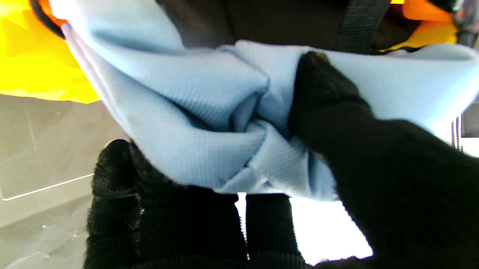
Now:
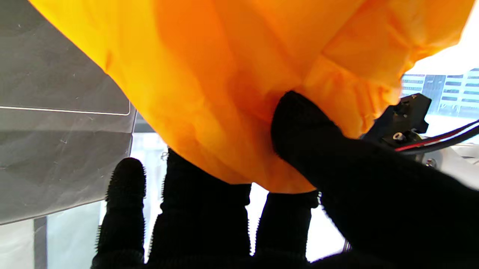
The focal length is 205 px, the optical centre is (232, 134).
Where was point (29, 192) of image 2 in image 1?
hidden
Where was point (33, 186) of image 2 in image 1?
hidden
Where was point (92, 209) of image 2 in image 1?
hidden
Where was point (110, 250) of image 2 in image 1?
on the gripper
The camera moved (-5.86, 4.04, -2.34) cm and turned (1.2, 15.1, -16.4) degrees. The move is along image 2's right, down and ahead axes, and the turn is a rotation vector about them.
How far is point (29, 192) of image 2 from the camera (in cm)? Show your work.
Same point in image 1: hidden, so can't triangulate
Depth by eye ≈ 39.5 cm
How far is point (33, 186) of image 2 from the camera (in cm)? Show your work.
Same point in image 1: hidden, so can't triangulate
Depth by eye ≈ 40.1 cm
